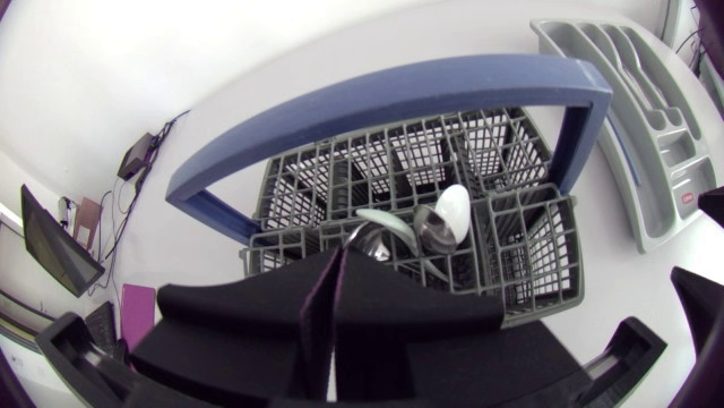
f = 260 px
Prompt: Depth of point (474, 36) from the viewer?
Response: roughly 37 centimeters

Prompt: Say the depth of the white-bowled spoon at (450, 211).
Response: roughly 10 centimeters

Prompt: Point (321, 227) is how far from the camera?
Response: roughly 15 centimeters

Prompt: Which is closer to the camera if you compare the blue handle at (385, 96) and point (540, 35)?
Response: the blue handle at (385, 96)

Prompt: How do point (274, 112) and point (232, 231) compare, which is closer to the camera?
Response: point (274, 112)

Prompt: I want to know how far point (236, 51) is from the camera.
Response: roughly 56 centimeters

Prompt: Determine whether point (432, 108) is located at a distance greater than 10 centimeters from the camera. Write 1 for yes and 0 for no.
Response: 0

